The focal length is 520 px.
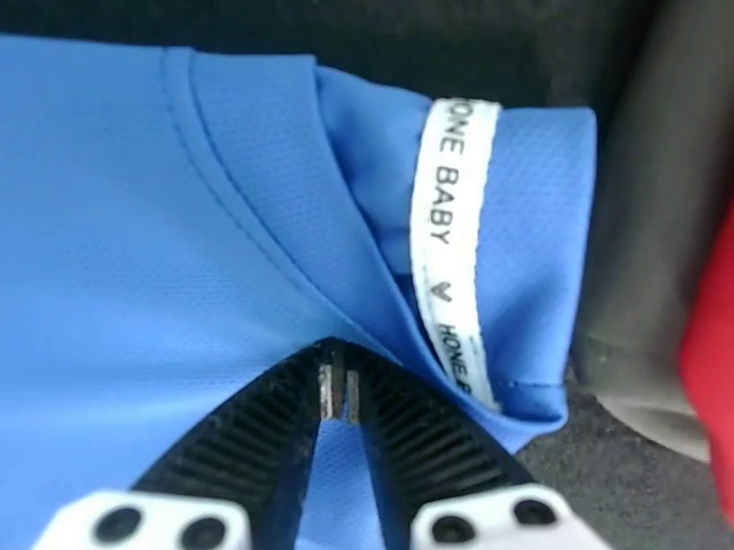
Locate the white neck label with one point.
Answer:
[453,241]

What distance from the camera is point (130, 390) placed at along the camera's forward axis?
131 millimetres

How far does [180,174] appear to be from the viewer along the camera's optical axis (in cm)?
11.6

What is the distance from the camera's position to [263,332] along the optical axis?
127mm

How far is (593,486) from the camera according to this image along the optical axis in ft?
0.45

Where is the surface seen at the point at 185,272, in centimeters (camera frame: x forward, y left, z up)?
(12.4, 4.6, 0.1)

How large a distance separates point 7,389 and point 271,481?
0.09 m

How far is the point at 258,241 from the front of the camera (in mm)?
120

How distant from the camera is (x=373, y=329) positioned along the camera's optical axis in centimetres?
12.4

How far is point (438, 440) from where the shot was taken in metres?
0.09

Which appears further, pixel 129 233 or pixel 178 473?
pixel 129 233

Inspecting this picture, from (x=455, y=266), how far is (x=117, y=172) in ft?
0.26

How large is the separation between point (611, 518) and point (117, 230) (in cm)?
14.7

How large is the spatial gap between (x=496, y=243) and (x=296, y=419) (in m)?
0.05

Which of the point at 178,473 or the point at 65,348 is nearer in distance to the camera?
the point at 178,473

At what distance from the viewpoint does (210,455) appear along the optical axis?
8.8 centimetres

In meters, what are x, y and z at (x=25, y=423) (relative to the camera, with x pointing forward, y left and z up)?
(0.131, 0.090, -0.037)
